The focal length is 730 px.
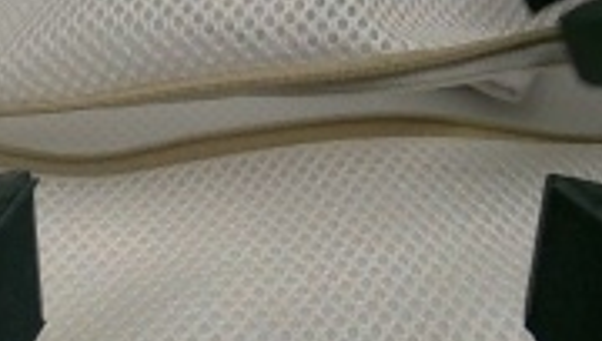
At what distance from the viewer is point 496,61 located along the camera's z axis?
0.19m

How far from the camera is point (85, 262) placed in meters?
0.18

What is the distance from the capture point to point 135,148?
199mm

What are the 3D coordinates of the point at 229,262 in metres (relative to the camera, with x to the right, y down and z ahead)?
(-0.018, 0.023, 0.181)

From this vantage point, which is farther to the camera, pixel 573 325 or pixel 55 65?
pixel 55 65

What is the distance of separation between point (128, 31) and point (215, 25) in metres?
0.02

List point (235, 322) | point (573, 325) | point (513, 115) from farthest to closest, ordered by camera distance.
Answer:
point (513, 115) > point (235, 322) > point (573, 325)

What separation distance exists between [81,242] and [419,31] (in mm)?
103

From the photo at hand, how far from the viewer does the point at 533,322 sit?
10.1 centimetres

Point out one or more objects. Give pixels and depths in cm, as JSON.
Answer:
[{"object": "zipper", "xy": [242, 111], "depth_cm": 20.1}]

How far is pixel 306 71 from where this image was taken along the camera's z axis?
0.602ft

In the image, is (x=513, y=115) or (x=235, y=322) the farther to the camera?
(x=513, y=115)

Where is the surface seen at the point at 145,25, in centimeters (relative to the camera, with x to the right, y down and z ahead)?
(-4.0, -3.7, 18.3)

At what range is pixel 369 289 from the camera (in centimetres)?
17.9

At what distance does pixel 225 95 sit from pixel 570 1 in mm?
102

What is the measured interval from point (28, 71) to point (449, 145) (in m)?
0.12

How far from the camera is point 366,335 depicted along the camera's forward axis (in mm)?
171

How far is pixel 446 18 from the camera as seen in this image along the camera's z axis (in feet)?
0.68
